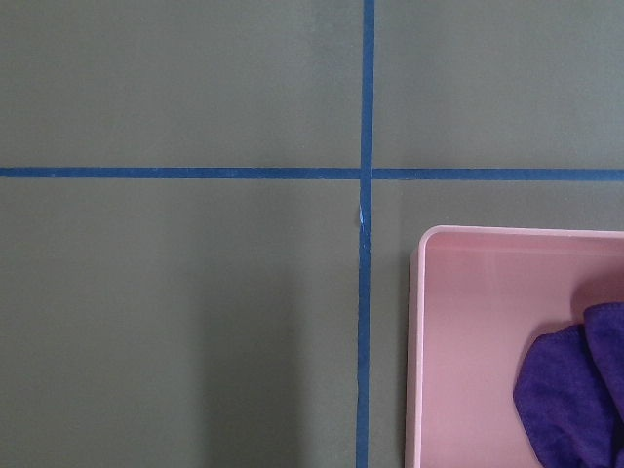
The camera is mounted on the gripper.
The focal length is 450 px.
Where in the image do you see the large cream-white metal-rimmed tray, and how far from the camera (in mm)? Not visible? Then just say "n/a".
n/a
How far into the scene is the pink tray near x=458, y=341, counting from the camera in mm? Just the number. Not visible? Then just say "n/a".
381
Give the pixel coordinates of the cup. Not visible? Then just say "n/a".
n/a
